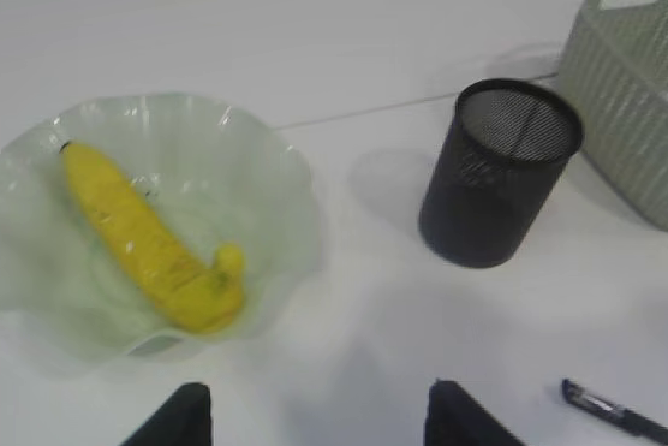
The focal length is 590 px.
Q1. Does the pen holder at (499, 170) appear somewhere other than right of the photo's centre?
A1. no

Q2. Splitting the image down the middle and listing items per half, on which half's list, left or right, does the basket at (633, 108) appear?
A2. right

